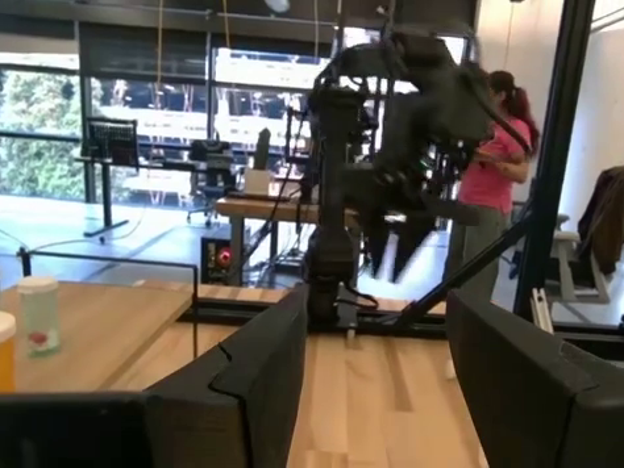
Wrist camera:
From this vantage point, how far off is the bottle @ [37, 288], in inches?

About 12.9 in

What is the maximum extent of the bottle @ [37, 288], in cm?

About 6.5 cm

